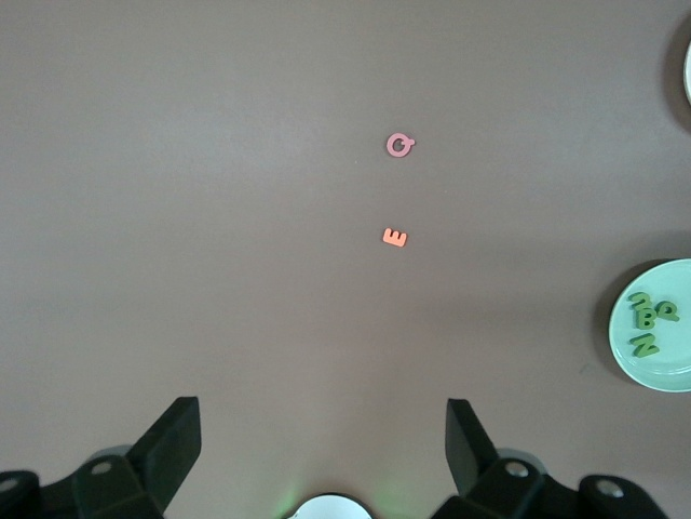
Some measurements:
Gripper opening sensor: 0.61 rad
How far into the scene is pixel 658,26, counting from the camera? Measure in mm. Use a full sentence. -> The distance between the lens and pixel 658,26 is 548 mm.
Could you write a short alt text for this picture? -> A robot gripper's view of a plain surface with a few colorful letters, some of them lying on a plate.
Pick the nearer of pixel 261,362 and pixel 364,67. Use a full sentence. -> Between pixel 261,362 and pixel 364,67, the one more in the foreground is pixel 364,67.
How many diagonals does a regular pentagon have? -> Five diagonals
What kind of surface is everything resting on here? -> Everything is resting on a smooth, plain grayish surface.
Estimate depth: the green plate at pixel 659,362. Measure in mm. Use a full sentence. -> In this image, the depth of the green plate at pixel 659,362 is roughly 625 mm.
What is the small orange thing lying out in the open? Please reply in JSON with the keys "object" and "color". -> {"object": "letter E", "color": "orange"}
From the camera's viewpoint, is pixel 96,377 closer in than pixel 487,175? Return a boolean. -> false
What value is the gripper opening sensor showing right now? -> The gripper opening sensor reads 0.61 rad.
